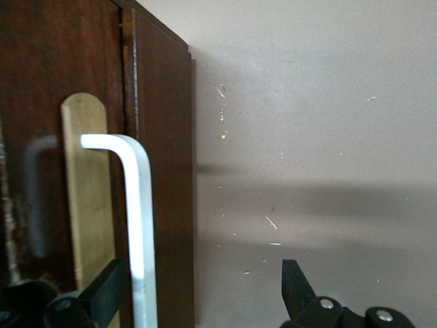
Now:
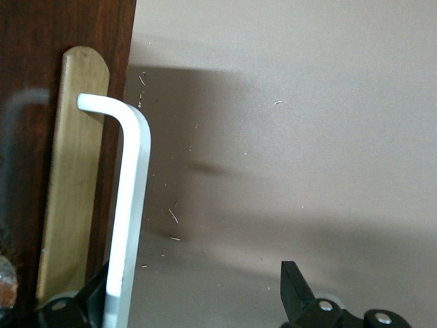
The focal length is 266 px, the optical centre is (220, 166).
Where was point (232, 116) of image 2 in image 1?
[323, 118]
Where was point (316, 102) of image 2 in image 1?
[414, 93]
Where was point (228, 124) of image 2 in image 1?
[320, 127]
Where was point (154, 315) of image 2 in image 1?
[262, 316]
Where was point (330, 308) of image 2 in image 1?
on the gripper
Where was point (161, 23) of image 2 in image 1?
[234, 32]
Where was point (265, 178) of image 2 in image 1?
[365, 176]
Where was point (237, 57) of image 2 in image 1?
[322, 57]
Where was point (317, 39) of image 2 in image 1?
[411, 26]
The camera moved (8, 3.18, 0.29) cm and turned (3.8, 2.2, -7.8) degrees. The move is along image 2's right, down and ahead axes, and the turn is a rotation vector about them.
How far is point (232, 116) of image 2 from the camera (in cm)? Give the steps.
Same point in image 1: (323, 118)
Lens distortion: small
Without the rotation = (323, 118) rotated by (-3.8, -2.2, 7.8) degrees = (315, 150)
Parallax in x = 315 - 232 = 83 px
Pixels from centre = 315 - 220 = 95 px
Depth = (focal length * move right - pixels from centre * move ahead) / parallax = (266 * 8 - 95 * 0.29) / 83 = (2128 - 27.55) / 83 = 2100.45 / 83 = 25.3 cm
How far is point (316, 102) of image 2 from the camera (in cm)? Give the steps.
Same point in image 1: (414, 93)
Lens distortion: small
Without the rotation = (414, 93) rotated by (-3.8, -2.2, 7.8) degrees = (403, 138)
Parallax in x = 403 - 316 = 87 px
Pixels from centre = 403 - 220 = 183 px
Depth = (focal length * move right - pixels from centre * move ahead) / parallax = (266 * 8 - 183 * 0.29) / 87 = (2128 - 53.07) / 87 = 2074.93 / 87 = 23.8 cm
